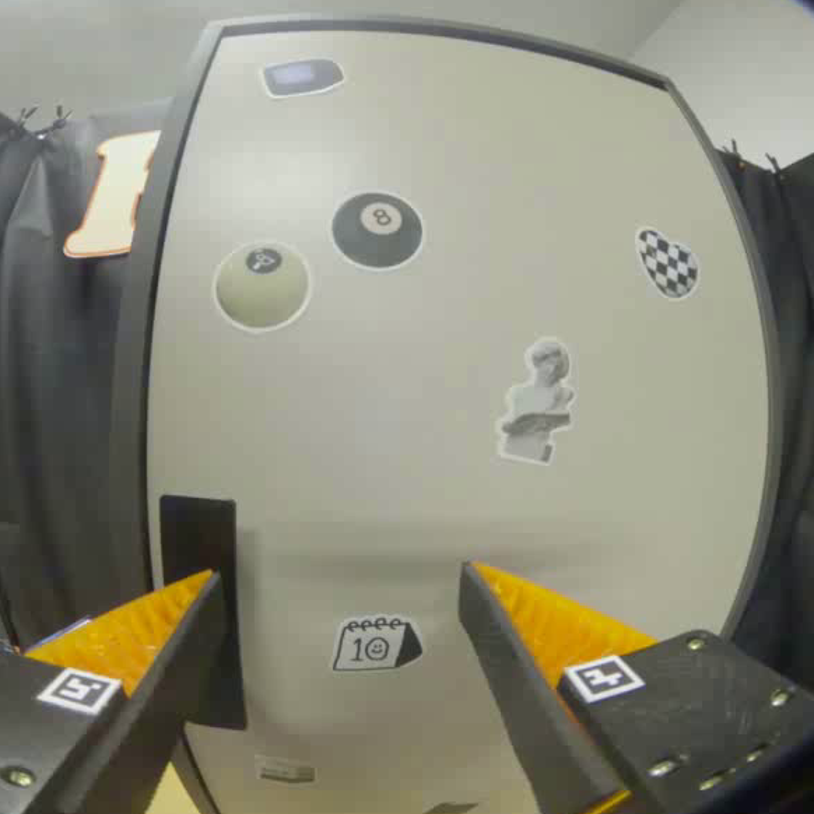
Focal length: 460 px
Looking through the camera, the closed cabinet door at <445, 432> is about 17 centimetres away.
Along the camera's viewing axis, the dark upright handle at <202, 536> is 16 centimetres out.
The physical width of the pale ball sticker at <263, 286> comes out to 4 centimetres.
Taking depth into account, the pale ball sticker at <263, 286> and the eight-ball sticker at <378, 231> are 5 centimetres apart.
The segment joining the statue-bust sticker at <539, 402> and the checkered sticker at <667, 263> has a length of 12 centimetres.
